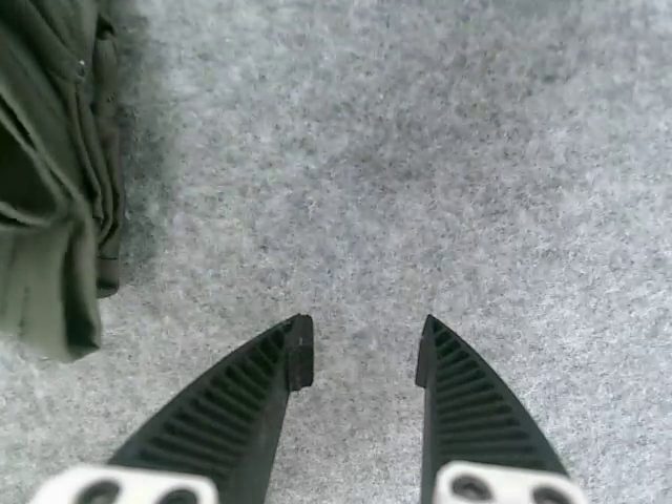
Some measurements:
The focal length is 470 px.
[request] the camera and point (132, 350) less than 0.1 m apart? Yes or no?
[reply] No
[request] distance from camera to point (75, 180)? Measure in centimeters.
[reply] Around 13.1 cm
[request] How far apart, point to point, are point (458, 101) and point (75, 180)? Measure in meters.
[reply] Around 0.119 m
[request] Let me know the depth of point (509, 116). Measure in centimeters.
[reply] Around 15.9 cm
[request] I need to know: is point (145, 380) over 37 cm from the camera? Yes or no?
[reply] No
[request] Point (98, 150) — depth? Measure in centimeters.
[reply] Around 13.6 cm
